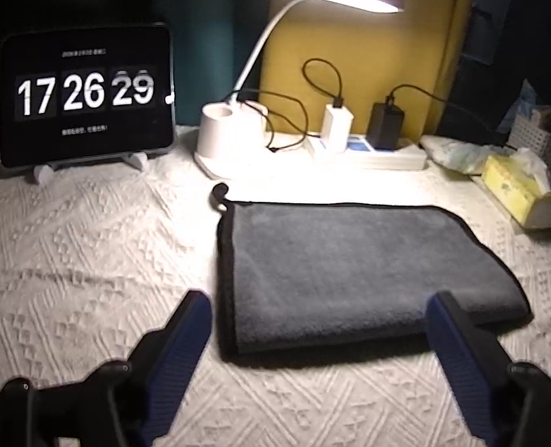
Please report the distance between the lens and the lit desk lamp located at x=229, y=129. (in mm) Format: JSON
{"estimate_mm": 453}
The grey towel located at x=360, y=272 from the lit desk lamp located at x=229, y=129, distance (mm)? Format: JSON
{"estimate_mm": 246}
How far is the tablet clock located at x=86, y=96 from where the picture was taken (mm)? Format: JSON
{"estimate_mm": 409}
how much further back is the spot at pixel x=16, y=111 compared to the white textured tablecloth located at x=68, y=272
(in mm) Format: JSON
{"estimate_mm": 77}
